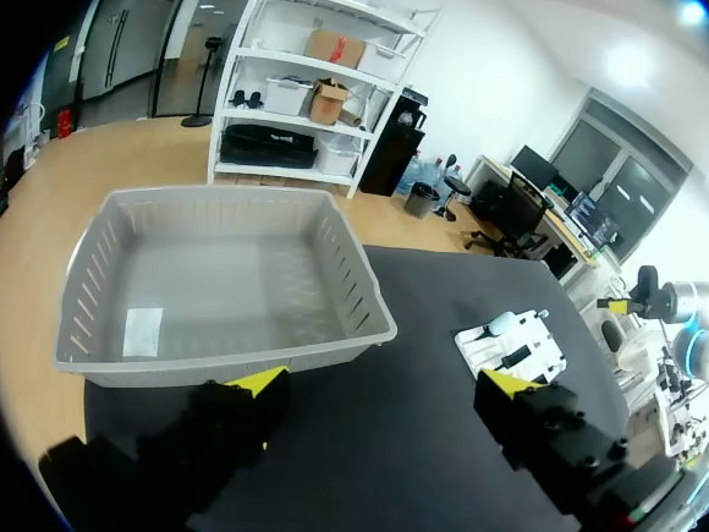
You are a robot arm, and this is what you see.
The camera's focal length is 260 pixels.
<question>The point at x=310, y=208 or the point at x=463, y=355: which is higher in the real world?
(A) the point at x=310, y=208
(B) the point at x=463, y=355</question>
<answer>(A)</answer>
